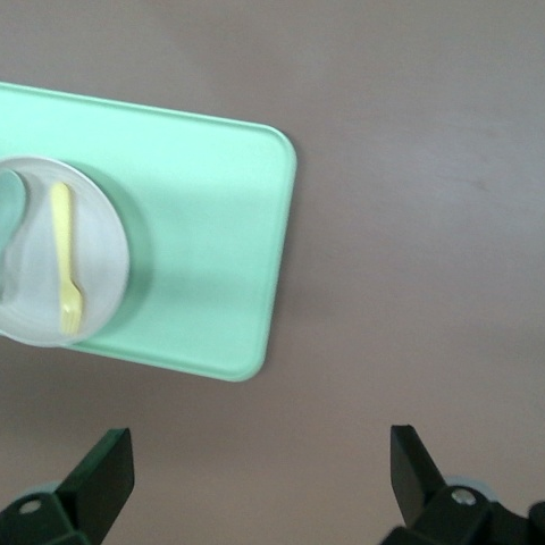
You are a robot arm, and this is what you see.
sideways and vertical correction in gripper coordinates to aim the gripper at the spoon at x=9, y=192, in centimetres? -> 27.3 centimetres to the left / 11.0 centimetres up
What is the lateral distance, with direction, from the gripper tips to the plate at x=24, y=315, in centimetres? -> 27.7 centimetres to the left
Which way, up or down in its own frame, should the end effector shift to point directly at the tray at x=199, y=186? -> up
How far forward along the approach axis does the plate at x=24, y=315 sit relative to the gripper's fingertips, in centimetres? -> 31.4 centimetres
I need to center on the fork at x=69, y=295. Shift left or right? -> left
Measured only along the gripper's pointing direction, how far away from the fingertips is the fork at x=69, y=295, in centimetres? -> 30.7 centimetres
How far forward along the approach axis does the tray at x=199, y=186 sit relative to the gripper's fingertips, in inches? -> 11.6 inches
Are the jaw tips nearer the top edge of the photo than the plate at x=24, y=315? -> no
